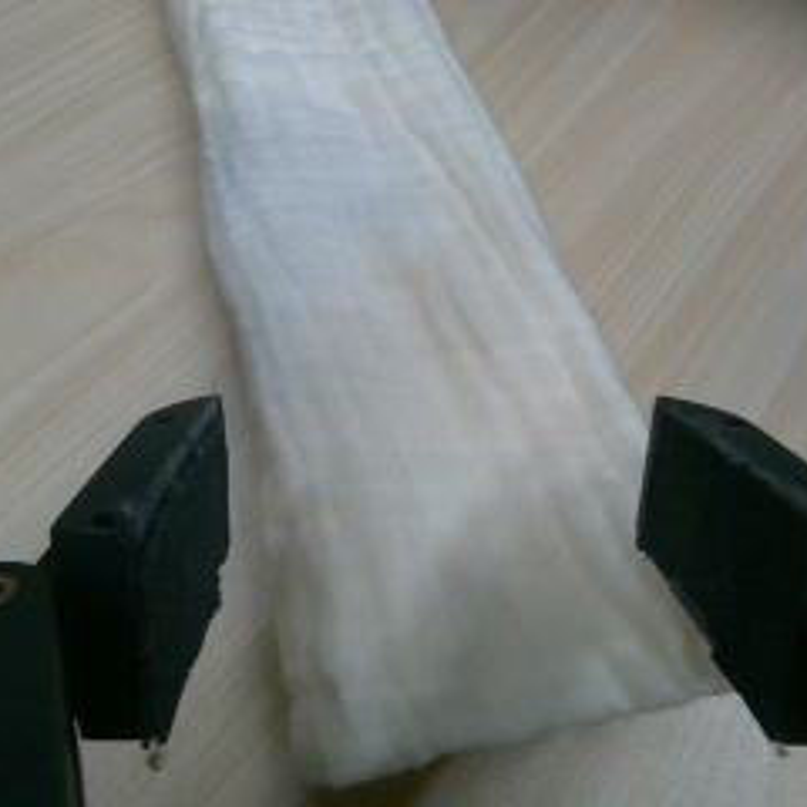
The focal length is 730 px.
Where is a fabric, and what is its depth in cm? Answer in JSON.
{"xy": [485, 627], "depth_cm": 11.9}
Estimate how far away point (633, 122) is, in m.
0.204
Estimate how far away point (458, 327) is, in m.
0.155
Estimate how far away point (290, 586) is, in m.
0.131
